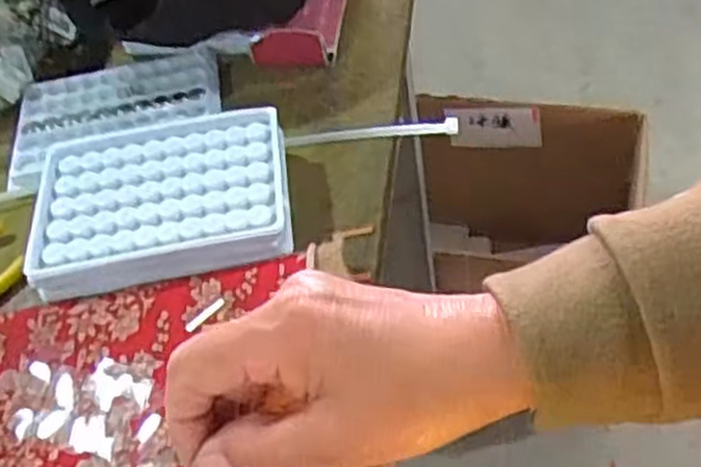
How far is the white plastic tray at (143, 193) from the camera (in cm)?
42.1
